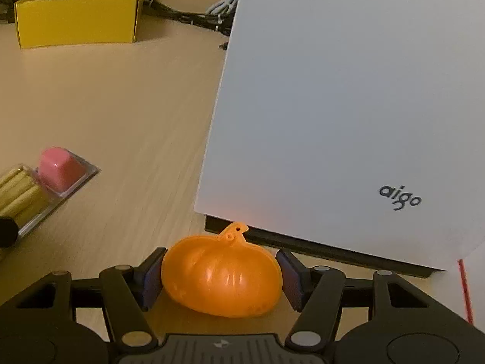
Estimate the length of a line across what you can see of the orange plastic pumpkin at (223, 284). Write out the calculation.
True size ≈ 3.9 cm
Endpoints: (208, 234), (233, 318)
Size in pixels = √((233 − 208)² + (318 − 234)²) = 88 px
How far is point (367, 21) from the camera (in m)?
0.085
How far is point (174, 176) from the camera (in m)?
0.208
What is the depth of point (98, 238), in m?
0.162
